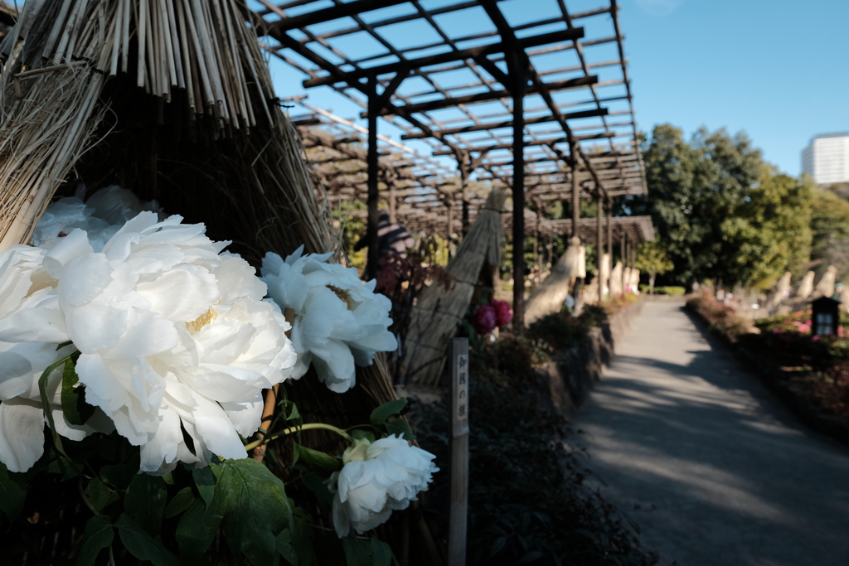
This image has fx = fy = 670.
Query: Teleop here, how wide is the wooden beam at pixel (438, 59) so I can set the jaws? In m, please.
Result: Around 0.07 m.
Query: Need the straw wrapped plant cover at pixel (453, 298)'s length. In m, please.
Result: Around 1.21 m.
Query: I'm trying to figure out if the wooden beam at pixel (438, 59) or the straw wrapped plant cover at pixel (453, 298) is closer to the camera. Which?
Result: The straw wrapped plant cover.
